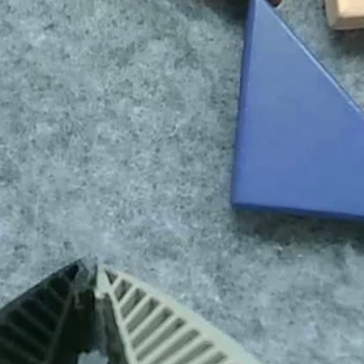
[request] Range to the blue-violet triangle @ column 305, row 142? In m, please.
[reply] 0.125 meters
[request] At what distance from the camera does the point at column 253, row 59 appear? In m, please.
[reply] 0.127 meters
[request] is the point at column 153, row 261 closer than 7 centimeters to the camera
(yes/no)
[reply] no
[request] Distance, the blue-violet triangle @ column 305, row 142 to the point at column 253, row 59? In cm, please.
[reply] 2.1 centimeters
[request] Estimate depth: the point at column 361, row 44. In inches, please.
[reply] 5.4 inches
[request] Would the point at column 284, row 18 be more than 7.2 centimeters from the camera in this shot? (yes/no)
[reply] yes
